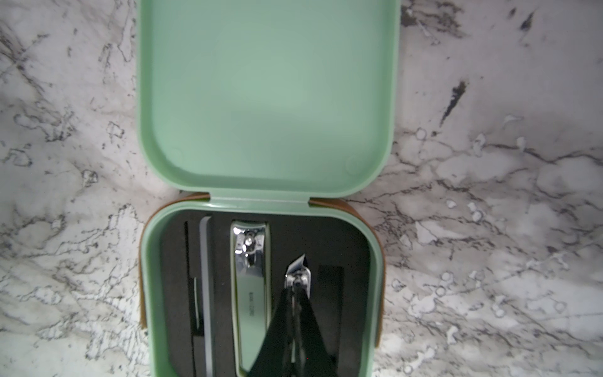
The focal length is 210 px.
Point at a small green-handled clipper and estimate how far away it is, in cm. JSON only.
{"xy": [250, 240], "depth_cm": 9.4}
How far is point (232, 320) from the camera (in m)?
0.102
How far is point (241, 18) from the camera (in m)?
0.087
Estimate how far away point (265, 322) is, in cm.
10.2
